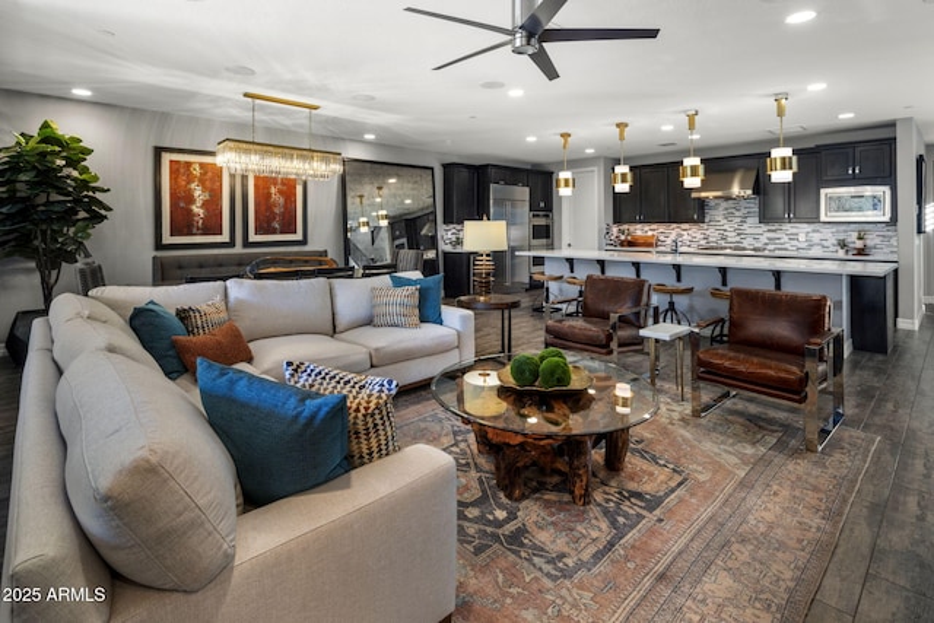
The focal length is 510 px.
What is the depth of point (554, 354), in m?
2.608
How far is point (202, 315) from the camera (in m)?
3.256
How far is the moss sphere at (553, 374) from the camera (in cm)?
243.9
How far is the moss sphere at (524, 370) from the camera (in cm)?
249.4
